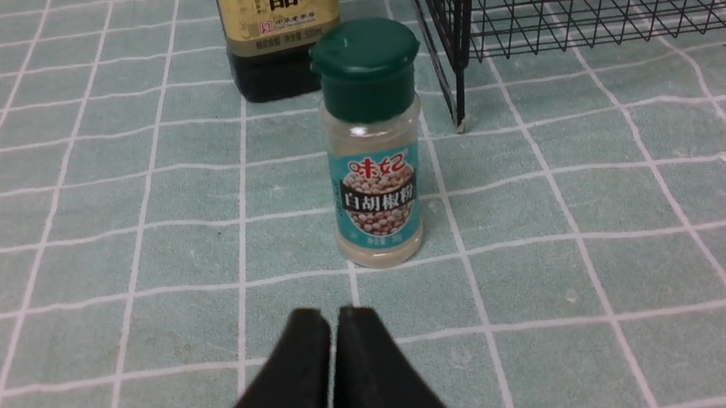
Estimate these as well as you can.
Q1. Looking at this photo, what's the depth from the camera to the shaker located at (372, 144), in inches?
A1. Roughly 10.2 in from the viewpoint.

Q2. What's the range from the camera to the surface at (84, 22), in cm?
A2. Somewhere near 47.5 cm.

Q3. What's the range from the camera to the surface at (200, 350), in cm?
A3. It's roughly 28.1 cm from the lens.

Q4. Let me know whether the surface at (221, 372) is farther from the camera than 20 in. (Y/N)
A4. N

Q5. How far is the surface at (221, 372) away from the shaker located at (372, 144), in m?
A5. Best guess: 0.105 m.

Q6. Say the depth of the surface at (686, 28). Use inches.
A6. Close to 16.8 in.

